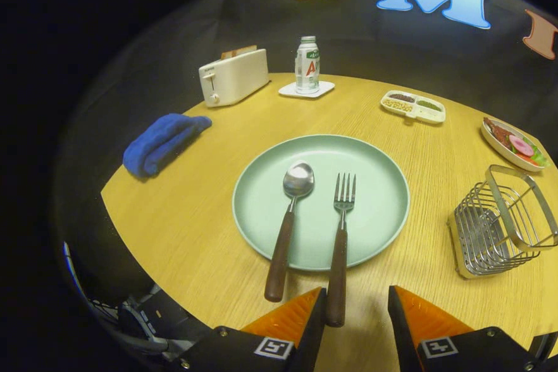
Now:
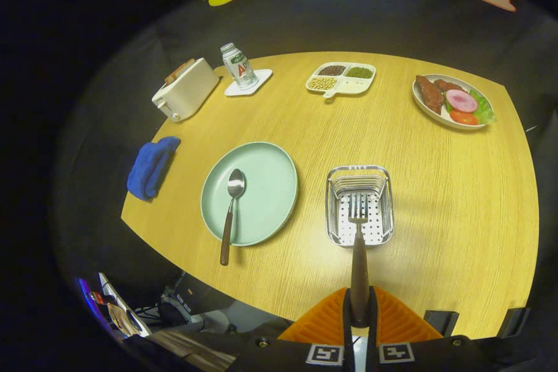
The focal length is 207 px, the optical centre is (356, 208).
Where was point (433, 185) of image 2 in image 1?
hidden
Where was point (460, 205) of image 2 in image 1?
hidden
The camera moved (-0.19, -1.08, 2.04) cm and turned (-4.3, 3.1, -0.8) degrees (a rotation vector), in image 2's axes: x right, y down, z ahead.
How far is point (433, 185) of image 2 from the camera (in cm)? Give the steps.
In image 1: hidden, so can't triangulate
Depth by eye: about 33.3 cm
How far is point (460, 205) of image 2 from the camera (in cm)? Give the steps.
In image 1: hidden, so can't triangulate
Depth by eye: about 32.0 cm
